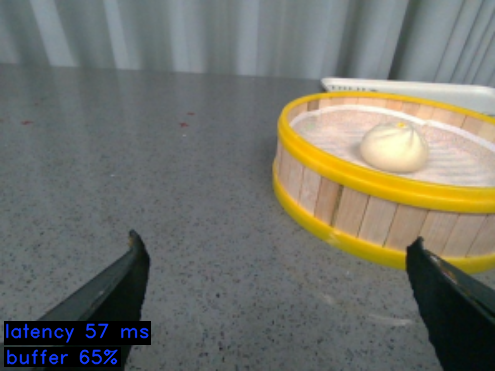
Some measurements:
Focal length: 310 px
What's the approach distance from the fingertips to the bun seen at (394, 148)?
16.8 cm
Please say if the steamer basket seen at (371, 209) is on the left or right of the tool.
right
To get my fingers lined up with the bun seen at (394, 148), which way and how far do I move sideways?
right by 11.8 cm
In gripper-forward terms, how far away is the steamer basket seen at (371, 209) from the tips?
9.0 cm
